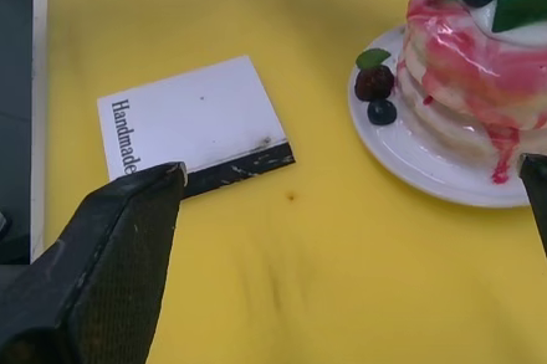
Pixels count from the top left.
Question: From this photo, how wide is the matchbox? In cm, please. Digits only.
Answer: 8.5

